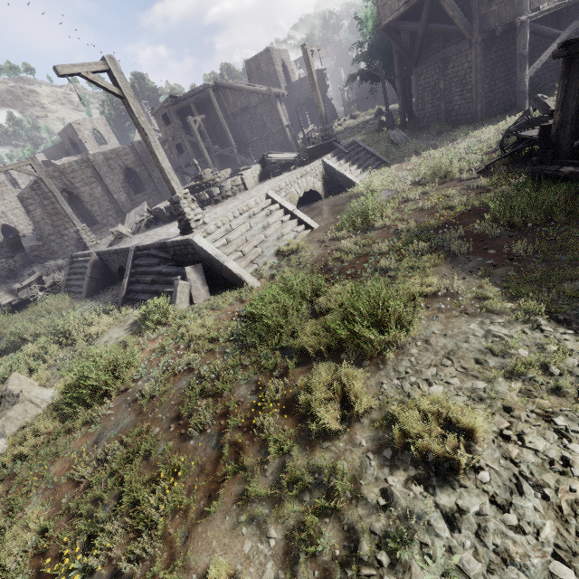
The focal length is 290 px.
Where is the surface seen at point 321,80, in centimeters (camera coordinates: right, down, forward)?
(420, -2738, 3784)

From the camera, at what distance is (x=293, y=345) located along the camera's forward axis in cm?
512

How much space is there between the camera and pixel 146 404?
524 cm

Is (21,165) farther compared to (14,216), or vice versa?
(14,216)

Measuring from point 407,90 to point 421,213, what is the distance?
2231cm

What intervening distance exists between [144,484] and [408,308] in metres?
4.39

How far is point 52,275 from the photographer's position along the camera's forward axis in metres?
17.1

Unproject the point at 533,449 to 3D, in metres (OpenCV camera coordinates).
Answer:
(2.28, 1.49, 2.71)

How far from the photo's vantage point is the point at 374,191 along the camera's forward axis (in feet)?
38.6

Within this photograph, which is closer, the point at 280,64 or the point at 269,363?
the point at 269,363

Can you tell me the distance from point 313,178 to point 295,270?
22.5 ft

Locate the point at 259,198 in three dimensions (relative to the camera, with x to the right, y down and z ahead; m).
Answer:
(-1.09, -3.27, 10.40)

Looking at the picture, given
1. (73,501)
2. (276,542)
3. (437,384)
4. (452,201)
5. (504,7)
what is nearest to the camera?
(276,542)

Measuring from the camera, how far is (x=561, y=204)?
17.6 feet

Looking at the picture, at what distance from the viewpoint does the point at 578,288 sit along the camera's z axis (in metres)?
4.10

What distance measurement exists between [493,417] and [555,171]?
673cm

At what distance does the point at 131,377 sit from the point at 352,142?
15.1m

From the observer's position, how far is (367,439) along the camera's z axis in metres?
3.32

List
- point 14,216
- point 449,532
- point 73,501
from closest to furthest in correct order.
point 449,532 < point 73,501 < point 14,216

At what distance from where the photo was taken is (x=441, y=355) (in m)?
3.95

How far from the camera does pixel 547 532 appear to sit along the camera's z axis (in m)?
2.23

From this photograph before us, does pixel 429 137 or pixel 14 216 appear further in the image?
pixel 14 216

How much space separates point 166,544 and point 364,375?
2.99m
